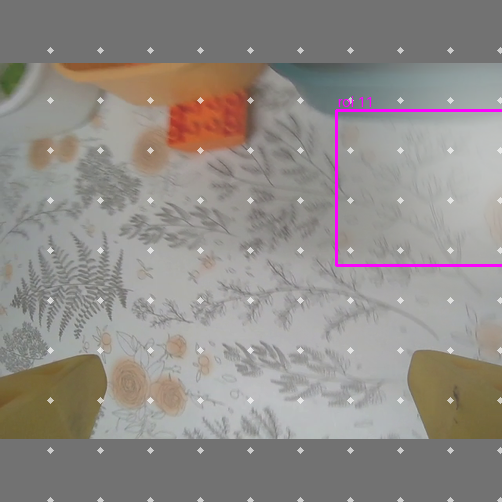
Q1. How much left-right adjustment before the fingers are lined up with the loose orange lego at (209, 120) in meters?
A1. 0.030 to the left

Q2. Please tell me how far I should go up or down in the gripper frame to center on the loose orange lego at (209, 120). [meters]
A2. 0.064 up

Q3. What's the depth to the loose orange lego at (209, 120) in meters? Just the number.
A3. 0.214

